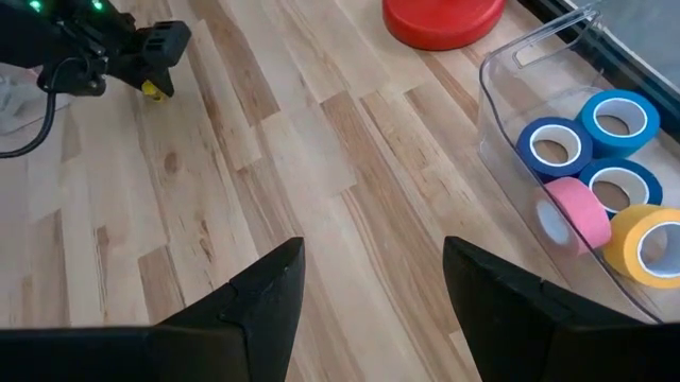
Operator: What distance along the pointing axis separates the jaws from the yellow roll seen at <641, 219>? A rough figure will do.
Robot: About 13 centimetres.
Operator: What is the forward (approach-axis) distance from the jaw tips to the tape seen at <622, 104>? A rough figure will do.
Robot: About 23 centimetres along the axis.
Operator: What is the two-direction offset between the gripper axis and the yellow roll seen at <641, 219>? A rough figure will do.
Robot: Move the gripper 21 centimetres right and 5 centimetres down.
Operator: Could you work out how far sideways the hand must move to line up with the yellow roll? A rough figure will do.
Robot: Approximately 21 centimetres right.
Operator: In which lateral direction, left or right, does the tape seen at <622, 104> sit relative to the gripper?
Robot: Looks like right.
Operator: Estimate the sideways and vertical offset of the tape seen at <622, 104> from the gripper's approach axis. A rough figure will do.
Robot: To center the tape seen at <622, 104> on the tool axis, the gripper moves 25 centimetres right and 2 centimetres up.
